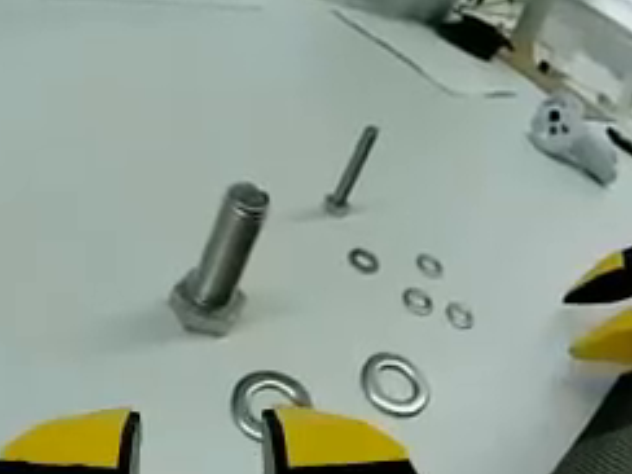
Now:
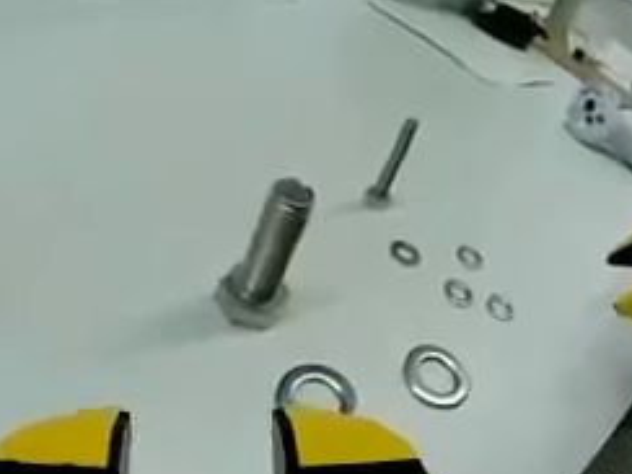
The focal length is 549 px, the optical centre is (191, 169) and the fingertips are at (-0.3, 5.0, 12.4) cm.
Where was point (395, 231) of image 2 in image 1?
[353, 239]
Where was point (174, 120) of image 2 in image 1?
[134, 125]
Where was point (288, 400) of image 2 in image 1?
[245, 407]
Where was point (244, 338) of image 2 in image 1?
[199, 343]
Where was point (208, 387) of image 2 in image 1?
[166, 392]
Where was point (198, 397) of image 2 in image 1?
[158, 402]
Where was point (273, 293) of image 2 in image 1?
[227, 299]
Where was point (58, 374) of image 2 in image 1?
[23, 379]
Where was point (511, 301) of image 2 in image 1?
[471, 310]
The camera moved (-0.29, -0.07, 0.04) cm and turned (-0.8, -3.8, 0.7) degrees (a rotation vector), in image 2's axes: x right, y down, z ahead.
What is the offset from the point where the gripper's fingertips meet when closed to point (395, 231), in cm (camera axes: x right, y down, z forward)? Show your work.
Same point in image 1: (353, 239)
Lens distortion: small
Without the rotation = (353, 239) rotated by (0.8, 3.8, -0.7) degrees = (394, 230)
Shift in x = 394 − 395 = -1 px, too small to triangulate
Depth ≈ 31.7 cm
Right of the camera ≈ 12.4 cm
Down from the camera ≈ 3.8 cm
Offset = (right, down, depth) − fingertips = (12.4, 3.8, 31.7) − (-0.3, 5.0, 12.4) = (12.7, -1.2, 19.3) cm
Between the fingers? no
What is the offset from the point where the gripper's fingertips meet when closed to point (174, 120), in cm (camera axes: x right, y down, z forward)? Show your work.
Same point in image 1: (134, 125)
Lens distortion: small
Without the rotation = (134, 125) rotated by (0.8, 3.8, -0.7) degrees = (170, 118)
Shift in x = 170 − 174 = -4 px, too small to triangulate
Depth ≈ 37.0 cm
Right of the camera = (x − centre x) × depth / focal length = (174 − 191) × 37.0 / 549 = -1.1 cm
Down from the camera = (y − centre y) × depth / focal length = (120 − 169) × 37.0 / 549 = -3.3 cm
Offset = (right, down, depth) − fingertips = (-1.1, -3.3, 37.0) − (-0.3, 5.0, 12.4) = (-0.8, -8.3, 24.6) cm
Between the fingers? no
